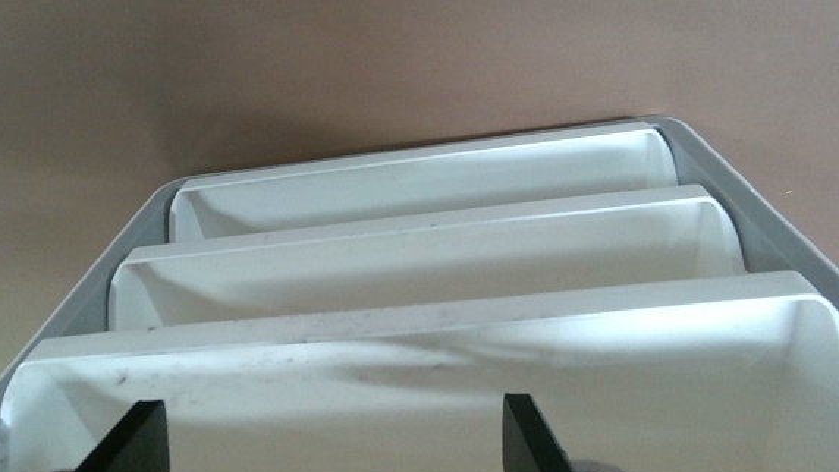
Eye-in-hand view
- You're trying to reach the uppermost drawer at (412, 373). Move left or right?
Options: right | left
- right
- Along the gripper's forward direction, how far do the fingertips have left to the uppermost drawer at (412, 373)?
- 13 millimeters.
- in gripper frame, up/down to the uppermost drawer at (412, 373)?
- Up by 6 millimeters.
